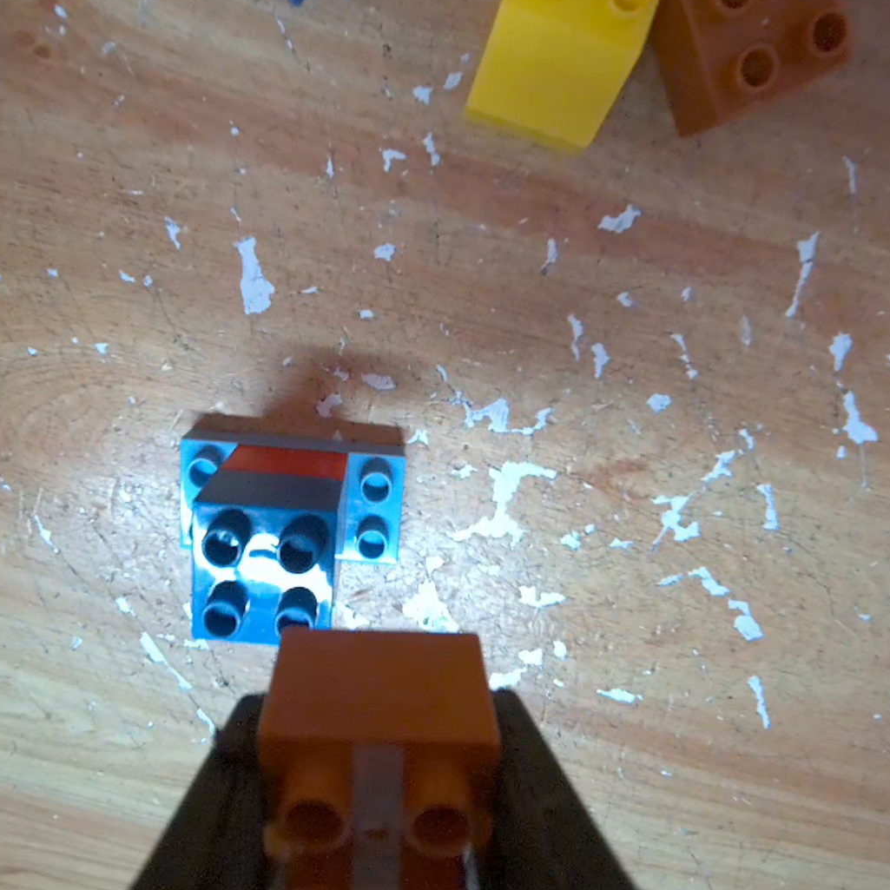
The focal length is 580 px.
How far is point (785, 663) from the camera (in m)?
0.186
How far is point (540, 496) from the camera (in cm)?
17.6
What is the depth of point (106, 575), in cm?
18.3
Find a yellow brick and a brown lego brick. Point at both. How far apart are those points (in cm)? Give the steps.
Yellow brick: pixel (578, 4), depth ≈ 12.4 cm
Brown lego brick: pixel (752, 33), depth ≈ 13.3 cm
Gap across the image ≈ 4.3 cm
Depth gap = 13.3 − 12.4 = 0.9 cm
Distance = √(gap across the image² + depth gap²) = √(4.3² + 0.9²) = 4.4 cm
